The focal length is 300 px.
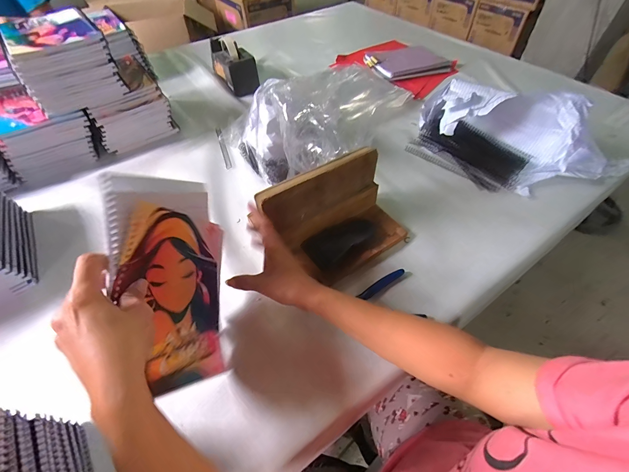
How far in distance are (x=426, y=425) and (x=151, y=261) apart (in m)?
0.465

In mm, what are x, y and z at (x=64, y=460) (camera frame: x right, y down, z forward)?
(-253, 227, 299)

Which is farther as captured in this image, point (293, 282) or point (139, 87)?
point (139, 87)

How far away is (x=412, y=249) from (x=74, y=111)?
710 millimetres

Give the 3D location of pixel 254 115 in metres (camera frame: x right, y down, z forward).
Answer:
(-0.114, -0.231, 0.564)

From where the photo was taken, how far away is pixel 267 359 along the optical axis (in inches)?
15.59

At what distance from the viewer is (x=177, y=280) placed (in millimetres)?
353

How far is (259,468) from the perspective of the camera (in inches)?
13.20

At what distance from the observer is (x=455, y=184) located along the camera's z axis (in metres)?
0.588

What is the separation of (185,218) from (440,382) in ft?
1.158

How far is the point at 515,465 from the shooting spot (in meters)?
0.227

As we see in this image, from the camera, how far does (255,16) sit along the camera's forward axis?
1.500m

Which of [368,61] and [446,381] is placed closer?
[446,381]

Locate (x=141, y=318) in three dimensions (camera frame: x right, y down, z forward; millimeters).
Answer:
(-149, 72, 255)

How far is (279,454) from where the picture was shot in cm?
34.3

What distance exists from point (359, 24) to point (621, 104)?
36.82 inches

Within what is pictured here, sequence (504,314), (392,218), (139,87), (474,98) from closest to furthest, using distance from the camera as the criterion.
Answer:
(392,218)
(474,98)
(139,87)
(504,314)

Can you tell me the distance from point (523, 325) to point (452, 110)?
102.9cm

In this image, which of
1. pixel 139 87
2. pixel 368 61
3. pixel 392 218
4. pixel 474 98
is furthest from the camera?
pixel 368 61

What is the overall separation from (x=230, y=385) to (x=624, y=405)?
14.61 inches

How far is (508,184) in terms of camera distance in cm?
57.7

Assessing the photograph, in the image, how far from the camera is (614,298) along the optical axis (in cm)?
123.5

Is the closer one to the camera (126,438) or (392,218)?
(126,438)
